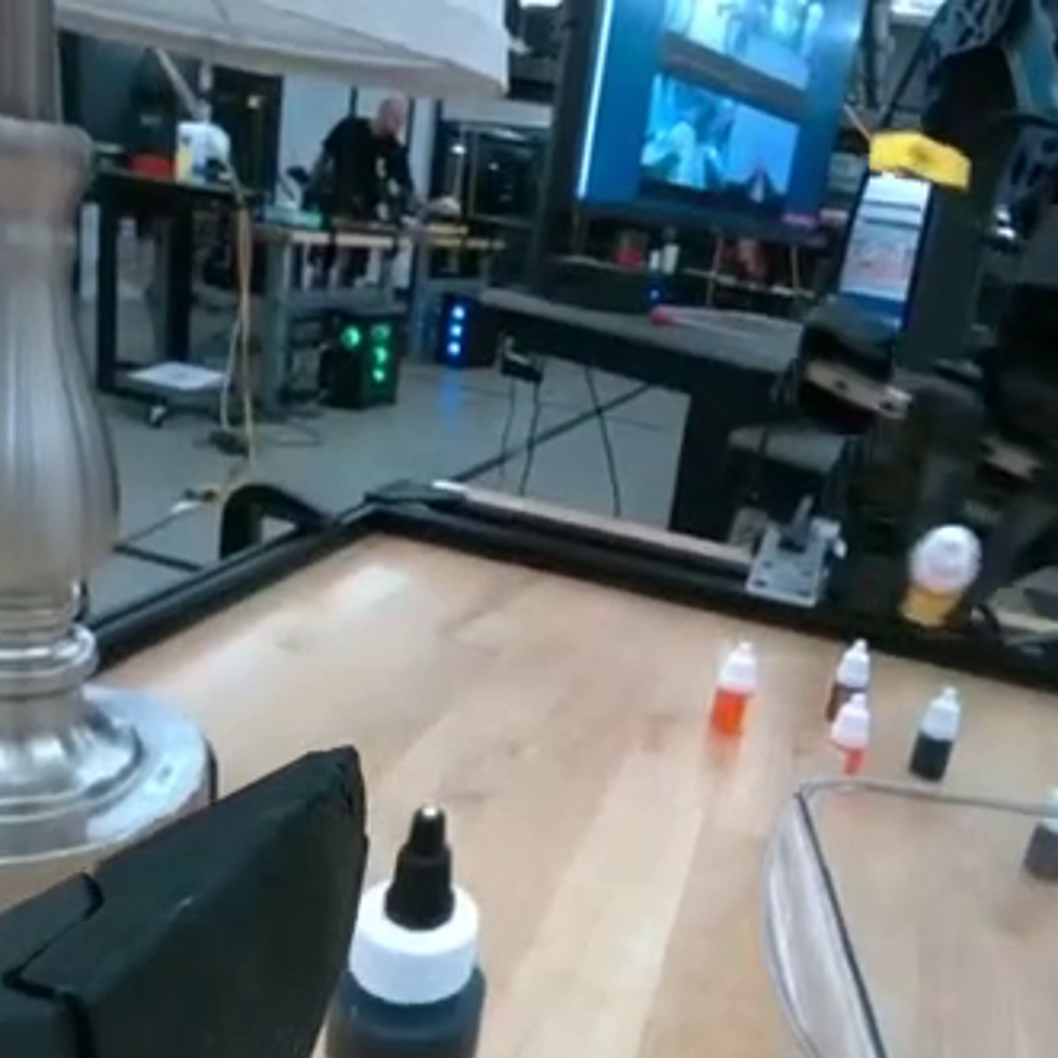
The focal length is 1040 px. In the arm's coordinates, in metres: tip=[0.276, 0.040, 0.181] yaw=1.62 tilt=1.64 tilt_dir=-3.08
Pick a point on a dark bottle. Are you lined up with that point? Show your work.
Dark bottle: pixel (407, 963)
Going straight down, the gripper lands: below the image
Gap right in the image ≈ -0.041 m
Gap up in the image ≈ 0.089 m
Image right, in the arm's axes = (cos(yaw), sin(yaw)) = (cos(1.62), sin(1.62)) = (-0.049, 0.999)
Image up, in the arm's axes = (-sin(yaw), cos(yaw)) = (-0.999, -0.049)
Move = gap right × image right + gap up × image up = -0.041 × (-0.049, 0.999) + 0.089 × (-0.999, -0.049) = (-0.087, -0.045) m
New position = tip + move = (0.276, 0.040) + (-0.087, -0.045) = (0.189, -0.005) m
Distance to move = √((-0.087)² + (-0.045)²) = 0.098 m
Lined up (within 0.02 m)? 0.098 ≥ 0.02, so no
